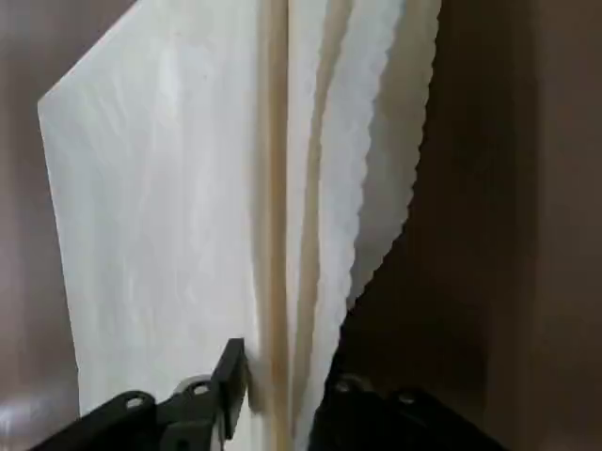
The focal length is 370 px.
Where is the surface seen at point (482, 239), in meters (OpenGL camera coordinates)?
(0.056, -0.004, -0.114)

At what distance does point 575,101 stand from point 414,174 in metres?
0.05

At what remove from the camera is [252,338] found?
15.3cm

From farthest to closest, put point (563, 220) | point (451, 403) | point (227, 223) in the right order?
point (227, 223)
point (451, 403)
point (563, 220)

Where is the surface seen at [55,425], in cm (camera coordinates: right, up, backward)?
(-30.3, -24.4, -44.6)

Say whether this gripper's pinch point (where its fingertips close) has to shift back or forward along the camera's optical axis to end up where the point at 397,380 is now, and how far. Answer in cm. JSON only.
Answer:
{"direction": "back", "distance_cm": 1.9}

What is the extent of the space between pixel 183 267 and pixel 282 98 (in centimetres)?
12.5

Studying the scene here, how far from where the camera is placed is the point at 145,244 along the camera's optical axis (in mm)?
254

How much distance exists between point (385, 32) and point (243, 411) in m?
0.15

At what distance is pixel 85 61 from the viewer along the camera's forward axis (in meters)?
0.28

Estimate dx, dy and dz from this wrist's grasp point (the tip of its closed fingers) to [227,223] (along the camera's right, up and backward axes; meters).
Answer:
(-0.031, 0.057, -0.036)

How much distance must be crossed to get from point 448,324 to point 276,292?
0.218 ft

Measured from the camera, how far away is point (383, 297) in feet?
0.45

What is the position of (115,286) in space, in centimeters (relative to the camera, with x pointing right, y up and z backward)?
(-15.0, -4.8, -29.2)

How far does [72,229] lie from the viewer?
336mm

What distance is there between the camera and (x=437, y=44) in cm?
11.8

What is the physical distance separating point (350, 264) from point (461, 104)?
0.07 m

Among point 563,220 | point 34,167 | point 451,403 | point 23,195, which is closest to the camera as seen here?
point 563,220

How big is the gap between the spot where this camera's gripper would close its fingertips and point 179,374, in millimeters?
114

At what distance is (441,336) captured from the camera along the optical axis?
0.12m

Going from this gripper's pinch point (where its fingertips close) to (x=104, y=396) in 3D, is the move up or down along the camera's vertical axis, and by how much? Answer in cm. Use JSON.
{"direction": "down", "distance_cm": 9.9}

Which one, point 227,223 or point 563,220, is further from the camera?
point 227,223

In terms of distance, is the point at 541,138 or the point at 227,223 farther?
the point at 227,223

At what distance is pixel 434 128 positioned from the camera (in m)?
0.12

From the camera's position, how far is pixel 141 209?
253 millimetres

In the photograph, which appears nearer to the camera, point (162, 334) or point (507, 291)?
point (507, 291)

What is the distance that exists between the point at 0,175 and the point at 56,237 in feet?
0.83
